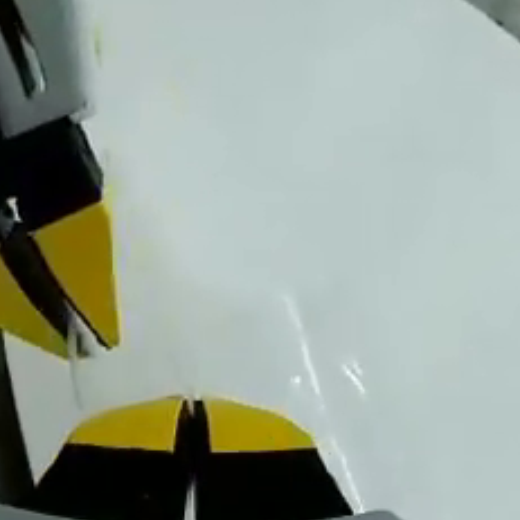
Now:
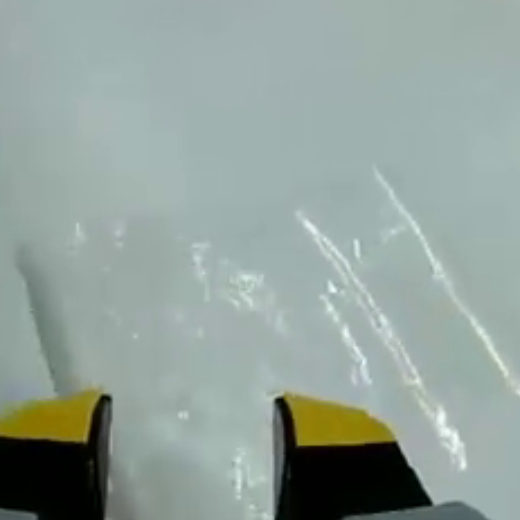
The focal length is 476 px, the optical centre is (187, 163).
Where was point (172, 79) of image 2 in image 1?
[301, 196]
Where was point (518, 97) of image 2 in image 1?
out of view
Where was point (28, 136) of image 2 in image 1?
[206, 243]
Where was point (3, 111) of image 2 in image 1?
[181, 219]
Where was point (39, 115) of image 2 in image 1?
[210, 225]
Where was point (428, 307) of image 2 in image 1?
[478, 372]
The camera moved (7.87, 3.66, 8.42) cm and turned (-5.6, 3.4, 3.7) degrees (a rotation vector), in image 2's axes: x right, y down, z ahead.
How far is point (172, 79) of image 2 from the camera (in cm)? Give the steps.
In image 1: (301, 196)
Lens distortion: small
Corrected for the turn = (301, 196) rotated by (5.6, -3.4, -3.7) degrees = (272, 143)
Parallax in x = 272 - 172 = 100 px
Pixels from centre = 272 - 187 = 85 px
Depth = (focal length * move right - pixels from centre * move ahead) / parallax = (476 * 7.87 - 85 * 8.42) / 100 = (3746.12 - 715.7) / 100 = 3030.42 / 100 = 30.3 cm
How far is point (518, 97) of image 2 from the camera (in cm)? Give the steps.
In image 1: out of view, so can't triangulate
Depth ≈ 41.4 cm
